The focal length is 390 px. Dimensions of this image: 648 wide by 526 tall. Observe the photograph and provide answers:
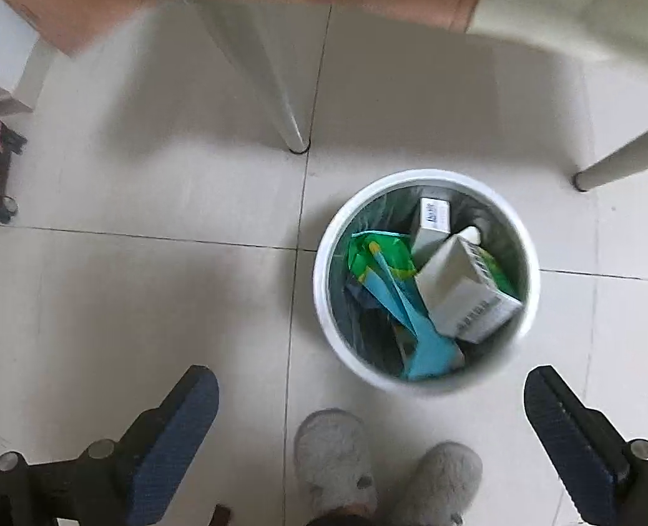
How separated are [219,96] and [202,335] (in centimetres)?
33.6

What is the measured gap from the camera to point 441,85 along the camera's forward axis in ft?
1.559

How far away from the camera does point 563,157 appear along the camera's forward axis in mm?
451

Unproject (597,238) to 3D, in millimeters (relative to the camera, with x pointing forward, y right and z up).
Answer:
(440, 384, 35)

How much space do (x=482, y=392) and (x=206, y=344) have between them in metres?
0.371

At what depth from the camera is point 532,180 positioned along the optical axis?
17.92 inches

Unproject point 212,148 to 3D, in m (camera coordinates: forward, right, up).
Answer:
(0.503, -0.159, 0.158)

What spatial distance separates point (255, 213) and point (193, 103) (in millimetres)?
200

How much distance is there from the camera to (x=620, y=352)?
42.3cm

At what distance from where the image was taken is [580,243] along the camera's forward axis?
0.444 m

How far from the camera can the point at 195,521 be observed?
0.476 meters

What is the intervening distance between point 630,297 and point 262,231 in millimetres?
538

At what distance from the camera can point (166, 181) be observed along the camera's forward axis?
1.663 ft

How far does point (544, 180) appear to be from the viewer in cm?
45.3

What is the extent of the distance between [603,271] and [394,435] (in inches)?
14.78

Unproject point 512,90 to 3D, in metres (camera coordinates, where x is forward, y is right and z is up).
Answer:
(0.463, 0.265, 0.252)

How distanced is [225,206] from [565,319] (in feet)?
1.597

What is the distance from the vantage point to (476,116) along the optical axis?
18.45 inches
